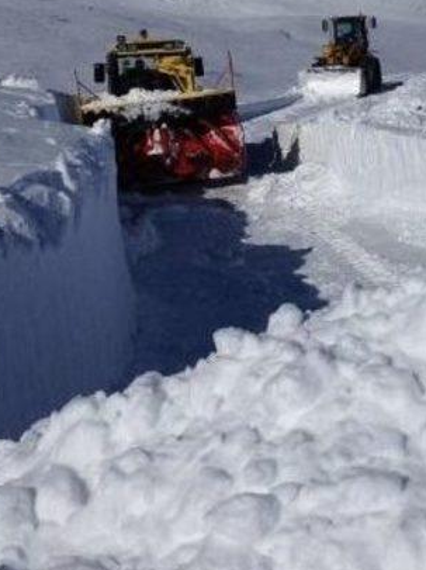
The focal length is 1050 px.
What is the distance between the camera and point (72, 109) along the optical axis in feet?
51.8

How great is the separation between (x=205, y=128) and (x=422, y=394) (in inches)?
451

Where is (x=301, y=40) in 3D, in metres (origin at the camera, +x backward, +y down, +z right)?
(-32.56, -7.69, 2.77)

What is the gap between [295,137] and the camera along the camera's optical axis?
16.6 meters

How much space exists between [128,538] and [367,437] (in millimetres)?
854

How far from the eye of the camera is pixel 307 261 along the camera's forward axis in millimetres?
11291

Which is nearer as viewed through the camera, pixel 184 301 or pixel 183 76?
pixel 184 301

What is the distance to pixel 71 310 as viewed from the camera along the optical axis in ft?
25.0

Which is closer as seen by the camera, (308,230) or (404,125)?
(308,230)

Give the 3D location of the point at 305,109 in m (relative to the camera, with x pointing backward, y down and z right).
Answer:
(-21.49, -3.63, 1.91)

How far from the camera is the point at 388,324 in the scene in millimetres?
4132

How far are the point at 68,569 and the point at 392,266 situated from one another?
7.85m

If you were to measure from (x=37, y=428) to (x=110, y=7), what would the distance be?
106 ft

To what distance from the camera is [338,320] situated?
14.6 ft

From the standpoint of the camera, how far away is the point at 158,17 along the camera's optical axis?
34.4m

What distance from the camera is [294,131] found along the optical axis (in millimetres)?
16605

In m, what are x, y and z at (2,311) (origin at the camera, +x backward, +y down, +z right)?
(-6.24, 0.15, -1.21)

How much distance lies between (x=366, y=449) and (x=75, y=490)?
1.00 m

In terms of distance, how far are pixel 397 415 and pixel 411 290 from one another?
2.96 feet

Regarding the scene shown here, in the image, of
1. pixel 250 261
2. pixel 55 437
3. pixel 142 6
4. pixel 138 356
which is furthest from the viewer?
pixel 142 6

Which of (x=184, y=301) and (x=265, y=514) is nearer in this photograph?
(x=265, y=514)

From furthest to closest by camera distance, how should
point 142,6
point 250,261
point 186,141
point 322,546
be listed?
point 142,6 → point 186,141 → point 250,261 → point 322,546

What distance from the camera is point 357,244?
38.9 ft
